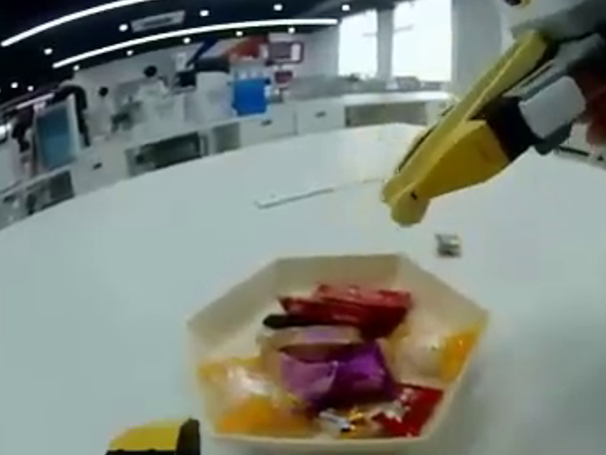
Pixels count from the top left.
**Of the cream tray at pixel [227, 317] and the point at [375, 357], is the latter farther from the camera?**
No

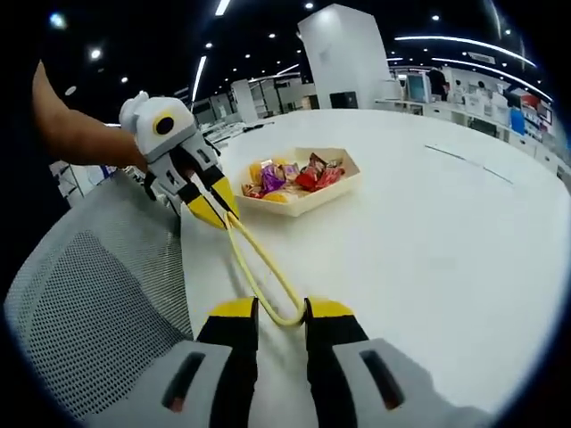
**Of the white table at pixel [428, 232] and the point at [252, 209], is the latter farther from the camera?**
Yes

